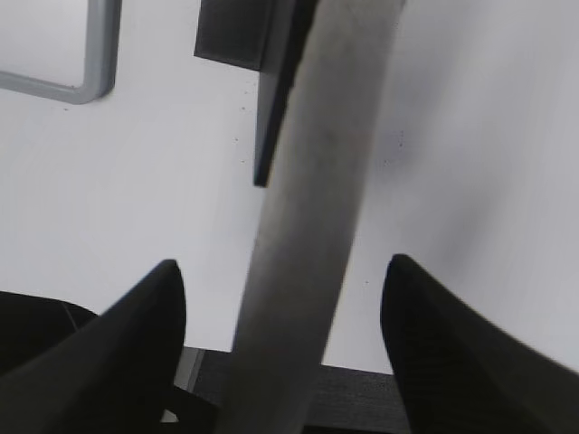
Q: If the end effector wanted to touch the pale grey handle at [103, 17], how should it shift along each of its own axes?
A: 75 millimetres to the left, 65 millimetres up, 106 millimetres forward
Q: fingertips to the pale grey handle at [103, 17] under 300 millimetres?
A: Yes
